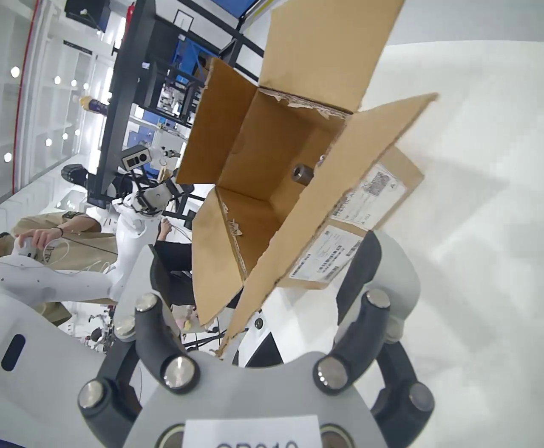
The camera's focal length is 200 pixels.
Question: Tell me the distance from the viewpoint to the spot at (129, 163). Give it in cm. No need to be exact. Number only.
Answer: 43

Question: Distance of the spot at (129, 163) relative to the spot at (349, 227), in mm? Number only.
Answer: 459

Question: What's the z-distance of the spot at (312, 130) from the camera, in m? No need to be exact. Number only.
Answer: 0.48

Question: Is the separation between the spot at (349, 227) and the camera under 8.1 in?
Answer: no

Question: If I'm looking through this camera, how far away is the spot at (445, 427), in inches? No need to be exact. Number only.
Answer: 8

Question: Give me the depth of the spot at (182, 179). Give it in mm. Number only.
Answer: 459

